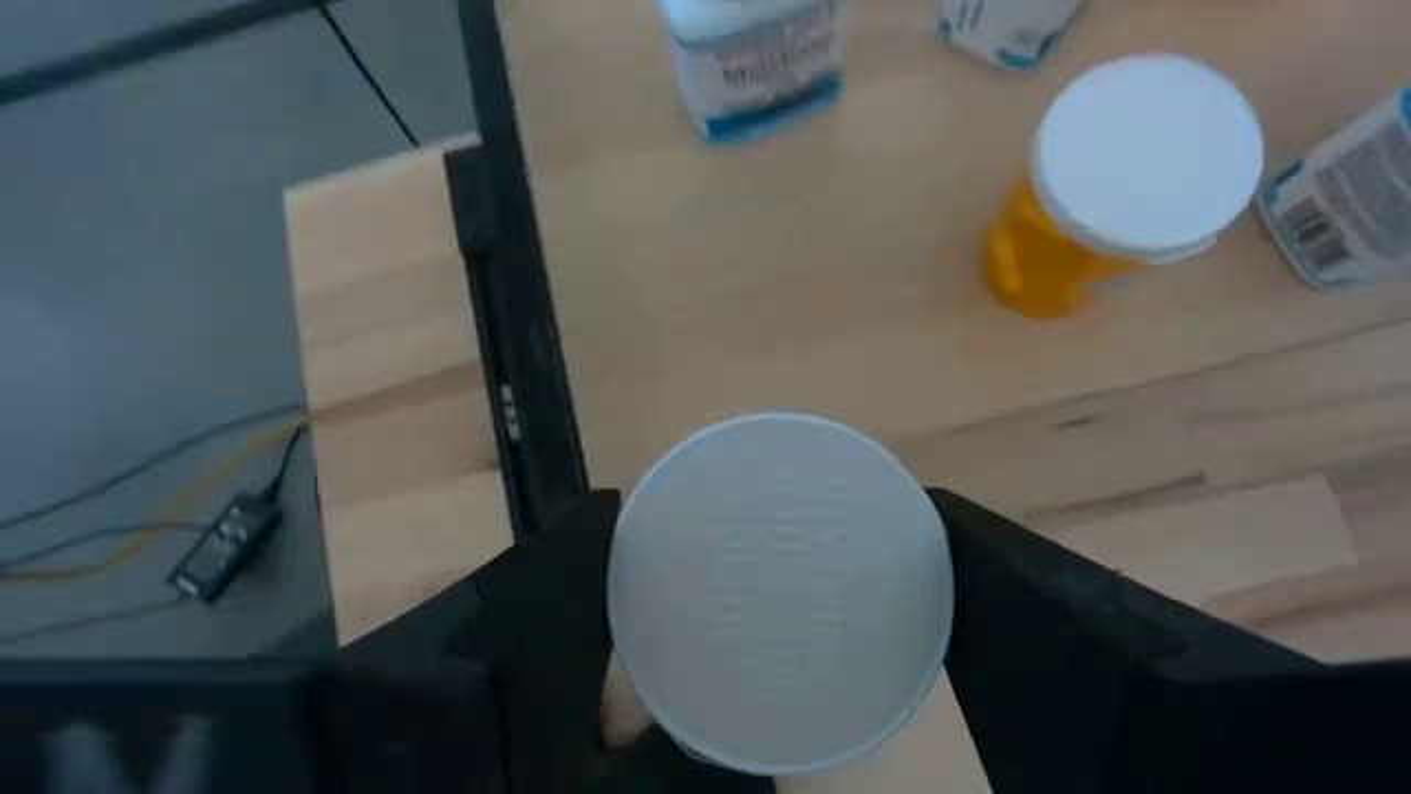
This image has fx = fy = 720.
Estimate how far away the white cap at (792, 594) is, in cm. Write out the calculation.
Actual size ≈ 4.5 cm
Edge pixels: (607, 594), (953, 594)
Size in the image = 953 - 607 = 346 px
Distance from the camera = focal length × actual size / size in the image = 720 × 4.5 / 346 = 9.4 cm
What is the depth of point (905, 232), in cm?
22.5
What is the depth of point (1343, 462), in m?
0.329
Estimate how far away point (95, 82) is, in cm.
152.6
